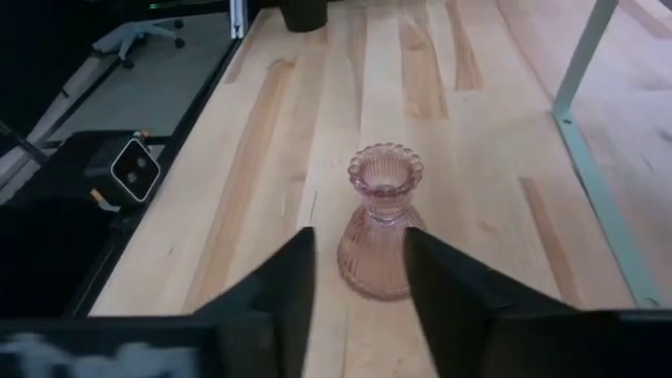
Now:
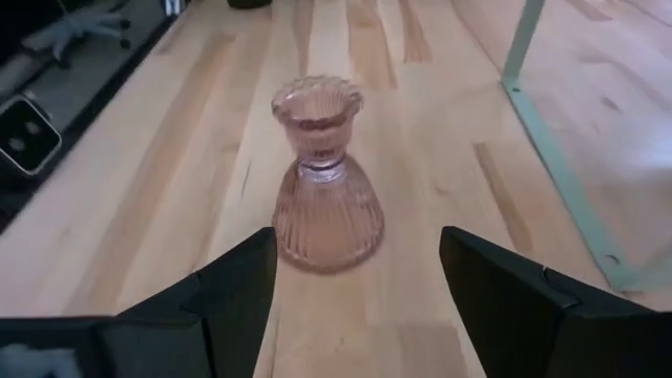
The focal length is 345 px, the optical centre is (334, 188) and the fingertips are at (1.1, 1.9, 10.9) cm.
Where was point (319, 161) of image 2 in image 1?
[386, 213]
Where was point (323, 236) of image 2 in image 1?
[383, 268]
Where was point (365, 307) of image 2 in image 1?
[417, 334]
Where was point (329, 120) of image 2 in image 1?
[397, 191]
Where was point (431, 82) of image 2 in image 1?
[481, 112]
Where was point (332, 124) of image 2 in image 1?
[399, 193]
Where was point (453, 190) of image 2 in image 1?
[498, 226]
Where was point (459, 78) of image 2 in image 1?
[509, 107]
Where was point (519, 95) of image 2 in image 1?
[570, 127]
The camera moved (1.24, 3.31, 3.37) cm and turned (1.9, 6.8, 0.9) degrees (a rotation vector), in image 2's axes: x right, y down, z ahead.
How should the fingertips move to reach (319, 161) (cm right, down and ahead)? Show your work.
In image 1: (386, 213)
Lens distortion: small
Corrected for the turn = (386, 213) rotated by (-1.9, -6.8, -0.9) degrees = (345, 224)
Shift in y = 224 - 161 = 63 px
Pixels from centre = 224 - 188 = 36 px
Depth = (focal length * move down - pixels from centre * move ahead) / shift = (345 * 3.31 - 36 * 3.37) / 63 = (1141.95 - 121.32) / 63 = 1020.63 / 63 = 16.2 cm
Right of the camera = (x - centre x) * depth / focal length = (319 - 334) * 16.2 / 345 = -0.7 cm
Down from the camera = (y - centre y) * depth / focal length = (161 - 188) * 16.2 / 345 = -1.3 cm
From the fingertips = (right, down, depth) - fingertips = (-0.7, -1.3, 16.2) - (1.1, 1.9, 10.9) = (-1.8, -3.2, 5.3) cm
Is that point where the fingertips would close? no
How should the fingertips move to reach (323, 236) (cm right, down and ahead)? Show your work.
In image 1: (383, 268)
Lens distortion: small
Corrected for the turn = (383, 268) rotated by (-1.9, -6.8, -0.9) degrees = (343, 279)
Shift in y = 279 - 236 = 43 px
Pixels from centre = 279 - 188 = 91 px
Depth = (focal length * move down - pixels from centre * move ahead) / shift = (345 * 3.31 - 91 * 3.37) / 43 = (1141.95 - 306.67) / 43 = 835.28 / 43 = 19.4 cm
Right of the camera = (x - centre x) * depth / focal length = (323 - 334) * 19.4 / 345 = -0.6 cm
Down from the camera = (y - centre y) * depth / focal length = (236 - 188) * 19.4 / 345 = 2.7 cm
From the fingertips = (right, down, depth) - fingertips = (-0.6, 2.7, 19.4) - (1.1, 1.9, 10.9) = (-1.7, 0.8, 8.5) cm
Is that point where the fingertips would close? no
